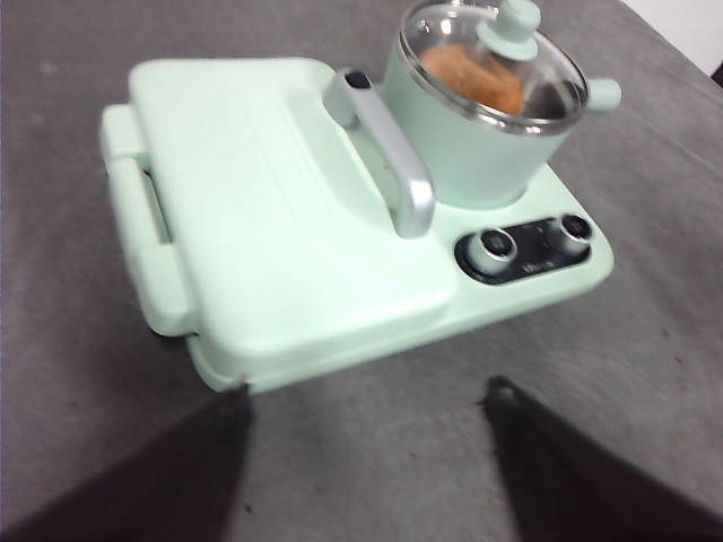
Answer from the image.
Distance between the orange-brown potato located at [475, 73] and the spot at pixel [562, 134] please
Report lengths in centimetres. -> 8.0 centimetres
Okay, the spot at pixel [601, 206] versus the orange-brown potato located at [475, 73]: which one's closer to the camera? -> the orange-brown potato located at [475, 73]
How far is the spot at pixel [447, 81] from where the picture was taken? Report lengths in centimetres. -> 39.7 centimetres
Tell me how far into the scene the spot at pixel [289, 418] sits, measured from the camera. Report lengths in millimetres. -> 339 millimetres
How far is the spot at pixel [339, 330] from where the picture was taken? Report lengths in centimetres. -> 28.8 centimetres
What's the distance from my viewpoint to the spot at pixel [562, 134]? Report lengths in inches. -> 15.1 inches
